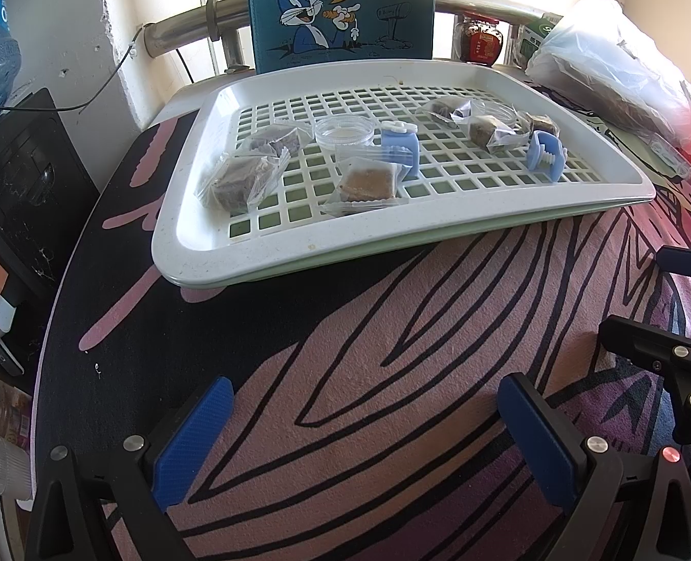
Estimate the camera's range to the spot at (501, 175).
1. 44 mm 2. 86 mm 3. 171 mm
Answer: 3
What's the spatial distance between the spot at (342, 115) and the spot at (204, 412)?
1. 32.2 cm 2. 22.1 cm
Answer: 2
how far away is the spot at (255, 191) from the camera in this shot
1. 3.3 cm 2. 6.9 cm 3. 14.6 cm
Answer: 3
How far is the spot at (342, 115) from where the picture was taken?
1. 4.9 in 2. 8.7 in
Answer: 2
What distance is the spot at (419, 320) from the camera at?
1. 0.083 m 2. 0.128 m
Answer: 2
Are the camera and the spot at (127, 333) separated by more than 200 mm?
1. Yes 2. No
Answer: 2
